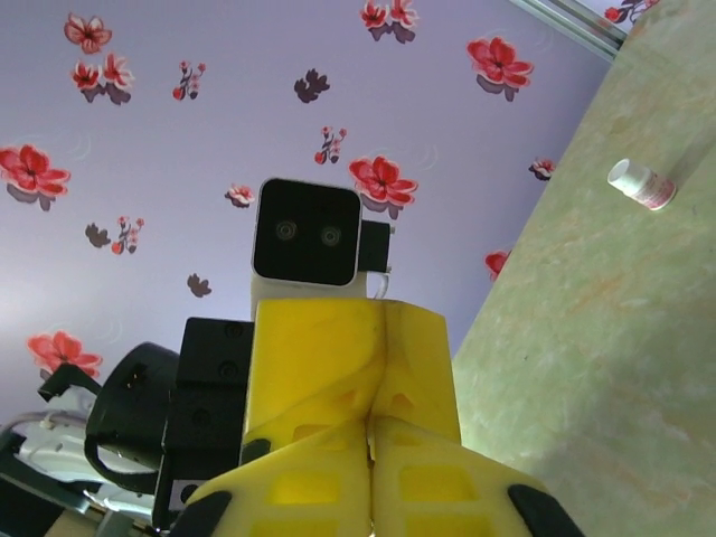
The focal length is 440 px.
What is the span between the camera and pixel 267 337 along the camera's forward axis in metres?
0.096

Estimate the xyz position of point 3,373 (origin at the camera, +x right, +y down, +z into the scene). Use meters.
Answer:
(-0.573, 0.167, 0.692)

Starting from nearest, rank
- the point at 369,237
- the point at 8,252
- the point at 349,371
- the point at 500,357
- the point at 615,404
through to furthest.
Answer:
the point at 349,371 → the point at 369,237 → the point at 615,404 → the point at 500,357 → the point at 8,252

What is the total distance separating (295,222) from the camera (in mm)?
176

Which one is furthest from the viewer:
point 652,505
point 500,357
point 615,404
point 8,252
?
point 8,252

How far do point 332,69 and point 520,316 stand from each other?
47.9cm

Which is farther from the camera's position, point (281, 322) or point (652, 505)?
point (652, 505)

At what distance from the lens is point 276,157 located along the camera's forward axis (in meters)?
0.703

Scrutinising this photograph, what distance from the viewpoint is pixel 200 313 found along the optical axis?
71.0 cm

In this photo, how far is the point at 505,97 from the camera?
0.723m

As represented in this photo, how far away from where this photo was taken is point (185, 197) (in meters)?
0.696

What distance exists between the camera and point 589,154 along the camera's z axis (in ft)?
1.889

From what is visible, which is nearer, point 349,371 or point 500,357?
point 349,371

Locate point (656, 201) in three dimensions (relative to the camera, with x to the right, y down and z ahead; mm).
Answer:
(268, -61, 392)

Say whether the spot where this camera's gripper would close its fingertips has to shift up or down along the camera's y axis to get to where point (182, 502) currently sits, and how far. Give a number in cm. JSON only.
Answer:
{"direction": "down", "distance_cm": 3.8}

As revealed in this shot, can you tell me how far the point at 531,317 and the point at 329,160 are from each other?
0.397m

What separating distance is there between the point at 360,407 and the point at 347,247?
0.101m

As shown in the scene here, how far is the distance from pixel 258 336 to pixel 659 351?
0.335 m

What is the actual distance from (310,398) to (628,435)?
319mm

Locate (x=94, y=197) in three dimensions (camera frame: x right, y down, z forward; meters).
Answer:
(-0.422, -0.114, 0.684)

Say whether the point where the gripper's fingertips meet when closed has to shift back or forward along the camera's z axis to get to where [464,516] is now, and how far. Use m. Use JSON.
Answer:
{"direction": "back", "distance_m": 0.035}

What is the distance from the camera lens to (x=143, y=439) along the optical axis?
0.653 feet

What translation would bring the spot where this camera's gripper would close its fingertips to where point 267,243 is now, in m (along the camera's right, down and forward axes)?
(-0.038, -0.047, 0.079)

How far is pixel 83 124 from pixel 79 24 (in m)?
0.151

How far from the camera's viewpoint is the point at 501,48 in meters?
0.716

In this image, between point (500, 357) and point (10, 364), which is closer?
point (500, 357)

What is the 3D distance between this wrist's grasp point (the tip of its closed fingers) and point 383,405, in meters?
0.012
